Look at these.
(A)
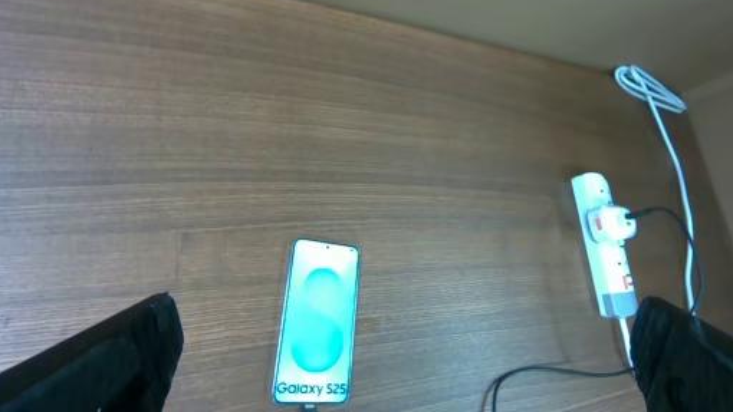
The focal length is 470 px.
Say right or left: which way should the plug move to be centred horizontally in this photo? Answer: left
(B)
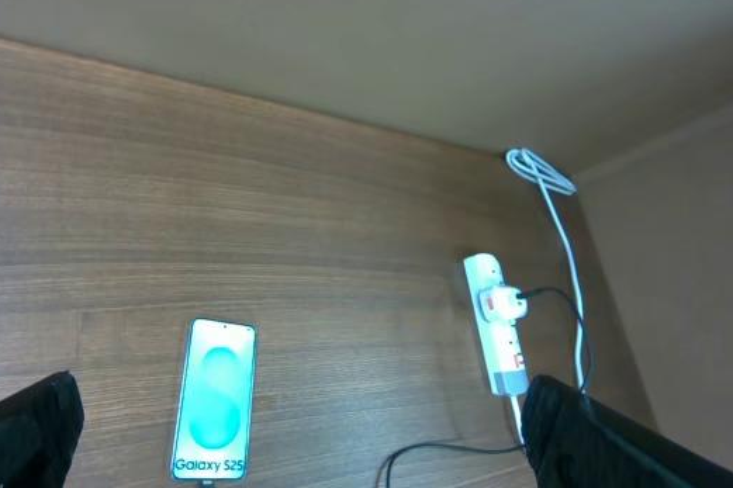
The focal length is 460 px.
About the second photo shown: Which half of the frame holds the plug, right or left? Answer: right
